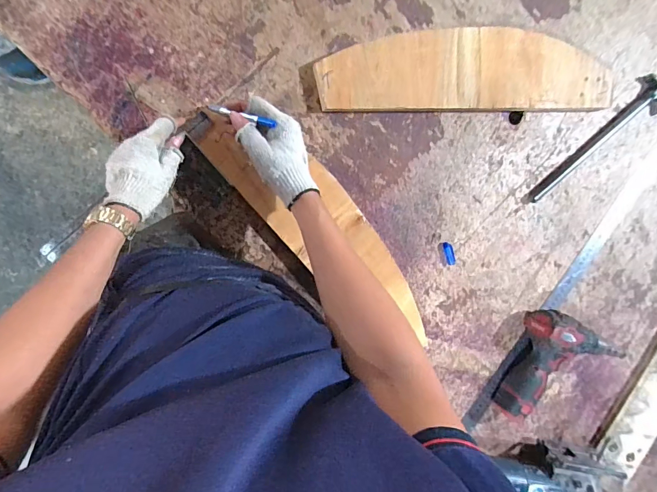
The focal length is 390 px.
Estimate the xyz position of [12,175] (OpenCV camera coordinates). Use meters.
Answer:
(-0.956, -0.214, 1.103)

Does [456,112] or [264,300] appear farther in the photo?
[456,112]

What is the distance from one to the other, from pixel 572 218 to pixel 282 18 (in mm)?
580

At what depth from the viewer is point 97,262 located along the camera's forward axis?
15.90 inches

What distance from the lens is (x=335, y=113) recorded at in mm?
590

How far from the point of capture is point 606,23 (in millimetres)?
675

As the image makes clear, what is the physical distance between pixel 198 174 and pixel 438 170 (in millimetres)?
377

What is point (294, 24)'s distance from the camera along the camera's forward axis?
56.1 cm

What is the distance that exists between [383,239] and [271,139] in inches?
9.83

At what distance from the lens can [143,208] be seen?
460 millimetres

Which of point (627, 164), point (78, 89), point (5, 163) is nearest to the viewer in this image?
point (78, 89)

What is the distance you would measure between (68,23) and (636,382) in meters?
1.07

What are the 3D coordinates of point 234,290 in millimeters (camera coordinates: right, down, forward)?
(-97, 46, 391)

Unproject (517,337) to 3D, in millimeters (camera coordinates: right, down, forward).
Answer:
(320, 156, 682)

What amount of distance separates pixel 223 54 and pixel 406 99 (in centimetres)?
27.7

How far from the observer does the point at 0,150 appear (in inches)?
42.77

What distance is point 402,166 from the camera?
0.62 meters

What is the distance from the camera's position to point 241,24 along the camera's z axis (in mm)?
545

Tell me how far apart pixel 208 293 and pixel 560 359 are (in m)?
0.60

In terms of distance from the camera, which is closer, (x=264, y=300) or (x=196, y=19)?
(x=264, y=300)

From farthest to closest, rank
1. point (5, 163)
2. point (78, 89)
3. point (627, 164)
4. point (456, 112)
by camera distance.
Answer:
point (5, 163), point (627, 164), point (456, 112), point (78, 89)

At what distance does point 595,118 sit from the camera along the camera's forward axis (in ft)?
2.25

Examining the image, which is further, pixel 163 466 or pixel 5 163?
pixel 5 163
